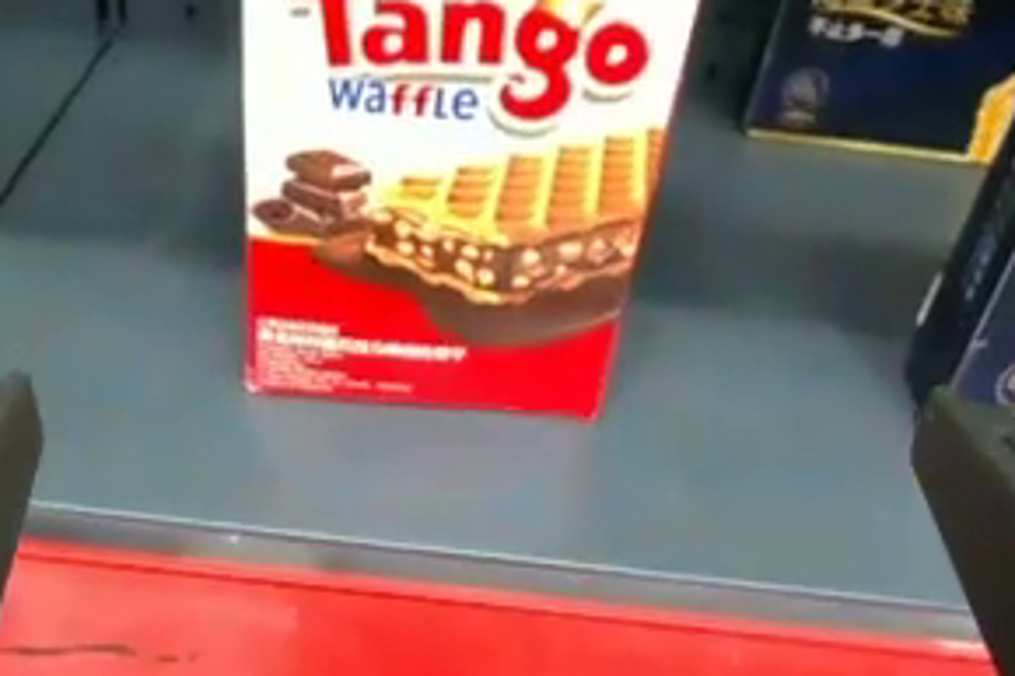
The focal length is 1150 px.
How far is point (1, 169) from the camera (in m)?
0.388
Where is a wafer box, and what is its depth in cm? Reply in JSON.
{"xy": [481, 106], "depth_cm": 25.3}
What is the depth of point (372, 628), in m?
0.266
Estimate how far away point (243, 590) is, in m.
0.264
